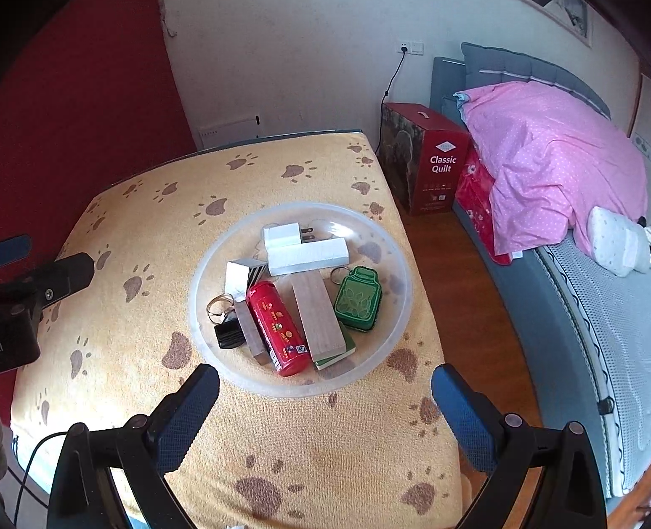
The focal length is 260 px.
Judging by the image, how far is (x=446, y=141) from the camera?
1065mm

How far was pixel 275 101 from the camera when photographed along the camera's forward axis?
4.436ft

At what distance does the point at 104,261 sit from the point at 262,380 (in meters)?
0.380

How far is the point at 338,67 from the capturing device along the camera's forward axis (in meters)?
1.209

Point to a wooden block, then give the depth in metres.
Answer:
(317, 314), 0.224 metres

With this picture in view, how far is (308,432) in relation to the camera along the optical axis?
189mm

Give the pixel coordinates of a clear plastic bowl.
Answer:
(208, 264)

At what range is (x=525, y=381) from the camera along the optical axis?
2.463ft

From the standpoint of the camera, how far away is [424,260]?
1.178 m

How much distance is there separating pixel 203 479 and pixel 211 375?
0.172 meters

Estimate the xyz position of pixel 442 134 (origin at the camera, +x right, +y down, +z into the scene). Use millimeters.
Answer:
(546, -632, 1035)

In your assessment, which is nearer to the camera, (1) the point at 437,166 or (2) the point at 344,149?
(2) the point at 344,149

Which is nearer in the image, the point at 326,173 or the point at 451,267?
the point at 326,173

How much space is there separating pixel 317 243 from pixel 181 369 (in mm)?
207

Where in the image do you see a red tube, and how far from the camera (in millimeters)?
(277, 327), 219 millimeters

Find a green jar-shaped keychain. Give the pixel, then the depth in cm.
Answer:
[359, 299], 24.5 cm

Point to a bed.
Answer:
(599, 297)

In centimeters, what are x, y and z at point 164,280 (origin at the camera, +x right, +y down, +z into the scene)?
(-21.7, 1.7, 30.1)

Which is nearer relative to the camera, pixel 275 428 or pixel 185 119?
pixel 275 428

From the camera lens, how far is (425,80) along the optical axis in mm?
1264

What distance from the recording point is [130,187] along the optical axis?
495 mm

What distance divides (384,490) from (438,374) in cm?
14.7
